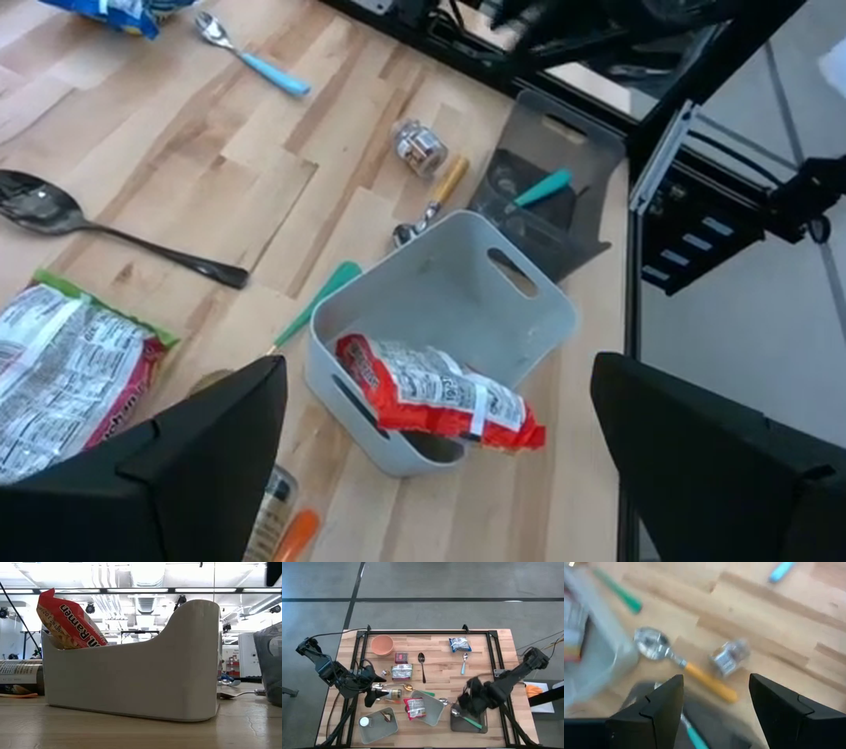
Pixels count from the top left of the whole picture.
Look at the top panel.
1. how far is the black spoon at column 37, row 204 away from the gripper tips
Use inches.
15.4 in.
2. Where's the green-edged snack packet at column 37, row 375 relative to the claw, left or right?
Left.
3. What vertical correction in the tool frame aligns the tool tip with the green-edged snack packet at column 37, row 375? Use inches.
Down: 3.9 in.
